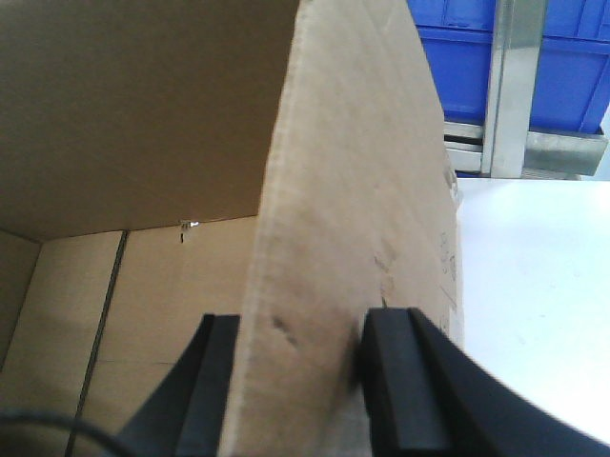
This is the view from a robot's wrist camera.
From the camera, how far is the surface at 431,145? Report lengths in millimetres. 194 mm
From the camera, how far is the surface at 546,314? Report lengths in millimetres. 528 mm
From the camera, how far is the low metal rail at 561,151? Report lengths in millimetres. 757 mm
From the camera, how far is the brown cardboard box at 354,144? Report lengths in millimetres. 111 mm
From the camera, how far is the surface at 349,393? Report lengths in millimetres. 101 mm
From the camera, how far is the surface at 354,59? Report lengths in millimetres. 113 mm
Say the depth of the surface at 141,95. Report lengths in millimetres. 234 mm
